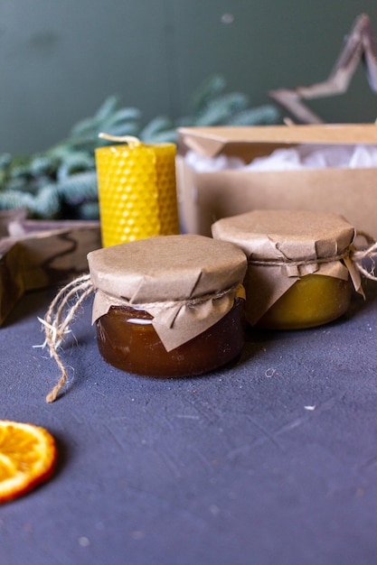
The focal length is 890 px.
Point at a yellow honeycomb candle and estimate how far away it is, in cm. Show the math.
Pixel: (136, 190)
Edge pixels: (134, 137), (138, 238)
Span in pixels = √((138 − 134)² + (238 − 137)²) = 101 px
Actual span ≈ 6.1 cm
Depth = focal length × actual span / span in pixels = 890 × 6.1 / 101 = 53.8 cm
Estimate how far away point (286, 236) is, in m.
0.456
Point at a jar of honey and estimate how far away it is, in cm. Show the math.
Pixel: (169, 305)
Edge pixels: (93, 303), (241, 305)
Span in pixels = √((241 − 93)² + (305 − 303)²) = 148 px
Actual span ≈ 7.0 cm
Depth = focal length × actual span / span in pixels = 890 × 7.0 / 148 = 42.1 cm
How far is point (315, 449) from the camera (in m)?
0.372
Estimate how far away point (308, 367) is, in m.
0.437
